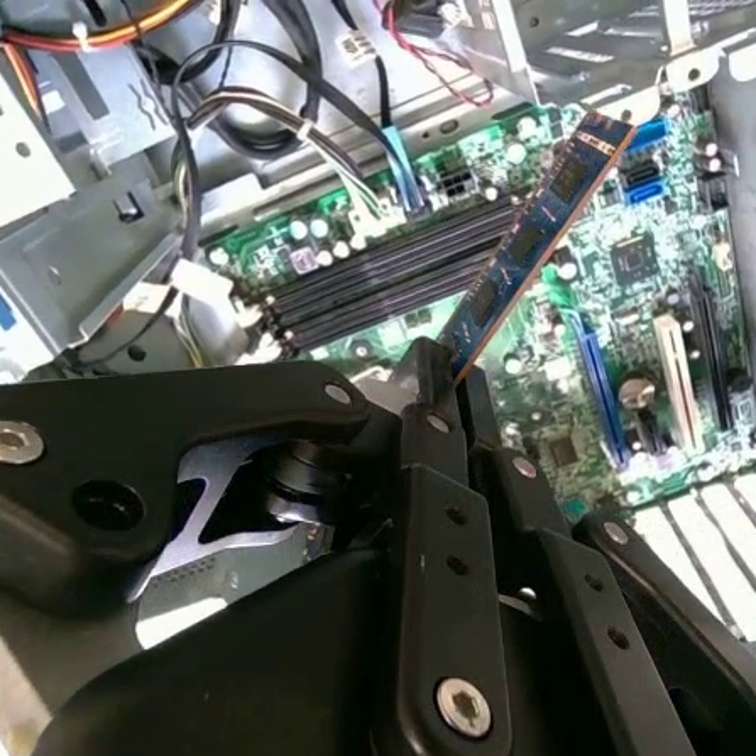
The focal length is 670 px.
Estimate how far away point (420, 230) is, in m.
0.321
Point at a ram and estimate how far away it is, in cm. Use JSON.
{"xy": [525, 252], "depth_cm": 14.8}
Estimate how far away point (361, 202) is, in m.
0.277
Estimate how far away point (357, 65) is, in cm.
27.9
